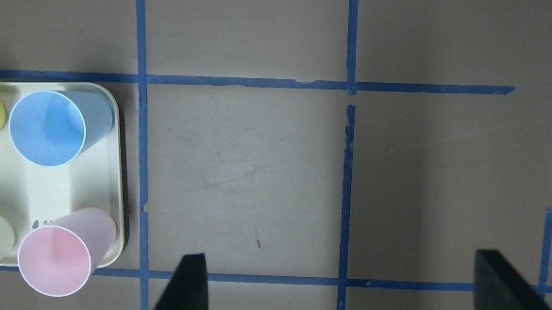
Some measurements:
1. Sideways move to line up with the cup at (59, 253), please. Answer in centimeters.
28.0 cm left, approximately.
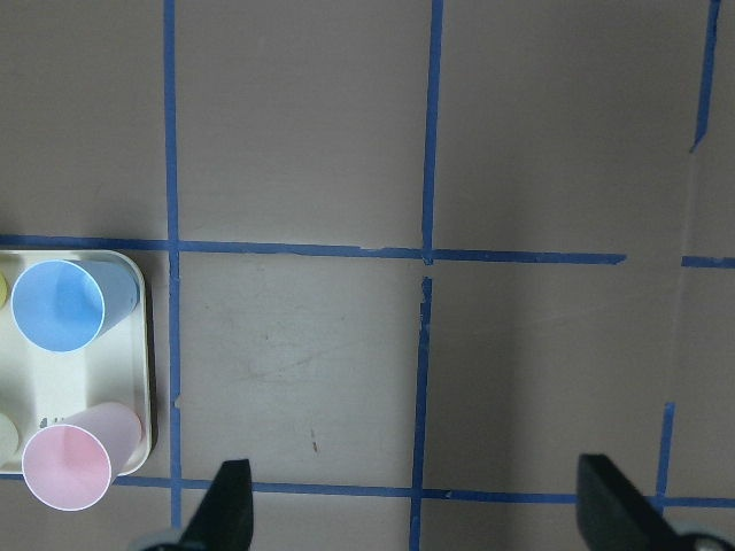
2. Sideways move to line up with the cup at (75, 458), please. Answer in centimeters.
27.9 cm left, approximately.
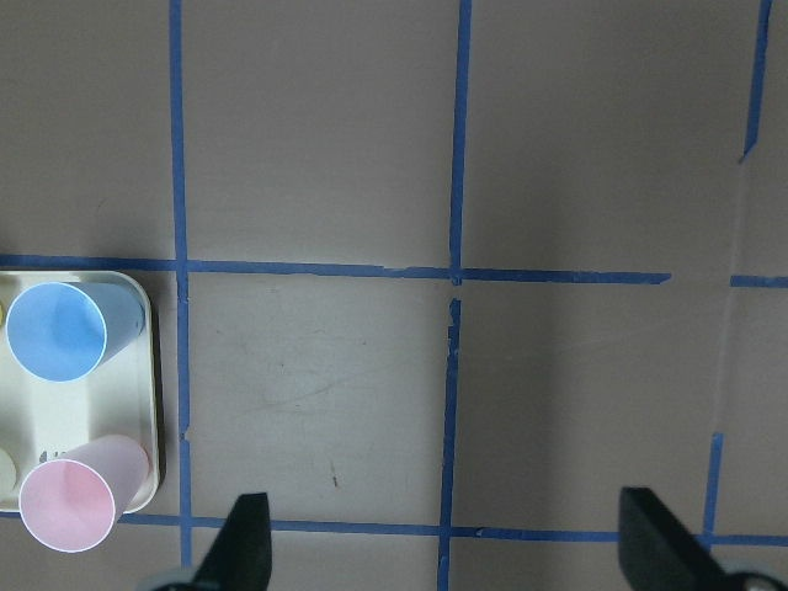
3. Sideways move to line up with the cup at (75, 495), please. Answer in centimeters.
28.2 cm left, approximately.
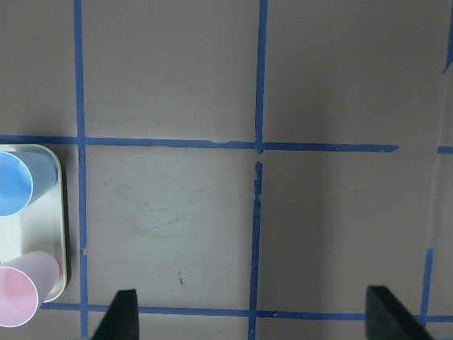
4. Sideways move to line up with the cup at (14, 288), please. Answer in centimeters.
28.0 cm left, approximately.
